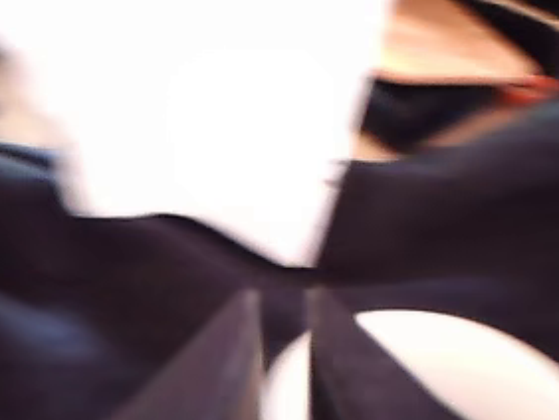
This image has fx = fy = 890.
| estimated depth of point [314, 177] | 13.3in |
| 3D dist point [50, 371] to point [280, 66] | 5.1in |
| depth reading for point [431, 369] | 9.4in |
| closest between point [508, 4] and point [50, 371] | point [50, 371] |
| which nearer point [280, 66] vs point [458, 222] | point [280, 66] |
